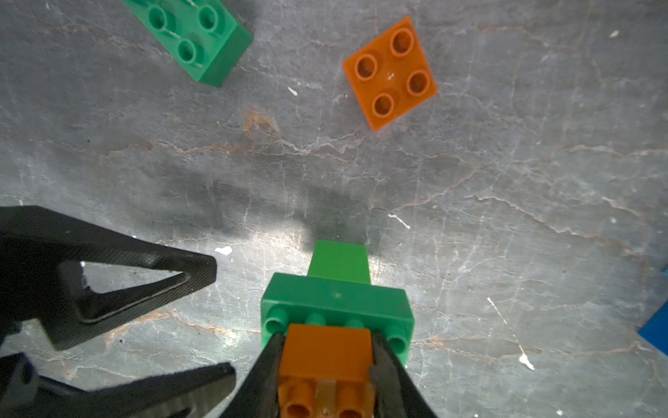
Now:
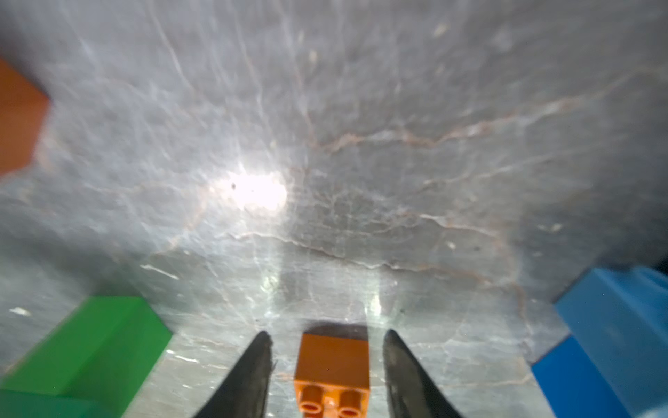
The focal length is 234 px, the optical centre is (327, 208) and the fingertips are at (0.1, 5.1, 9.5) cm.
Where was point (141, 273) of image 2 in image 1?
[382, 221]
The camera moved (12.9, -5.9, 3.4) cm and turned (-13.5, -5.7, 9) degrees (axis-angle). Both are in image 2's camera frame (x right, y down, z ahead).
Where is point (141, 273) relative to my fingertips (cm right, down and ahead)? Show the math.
In image 1: (382, 221)
Lens distortion: small
With the camera's turn undone = (382, 221) rotated by (13.5, 5.7, -9) degrees = (406, 154)
Disparity in x = 406 - 141 = 265 px
Pixels from centre = 406 - 327 = 79 px
Depth = (focal length * move right - pixels from centre * move ahead) / disparity = (234 * 12.9 - 79 * 3.4) / 265 = (3018.6 - 268.6) / 265 = 2750 / 265 = 10.4 cm
Right of the camera ~ -8.3 cm
Down from the camera ~ 2.7 cm
From the fingertips = (right, down, depth) - fingertips = (-8.3, 2.7, 10.4) - (0.1, 5.1, 9.5) = (-8.4, -2.4, 0.9) cm
Between the fingers? no
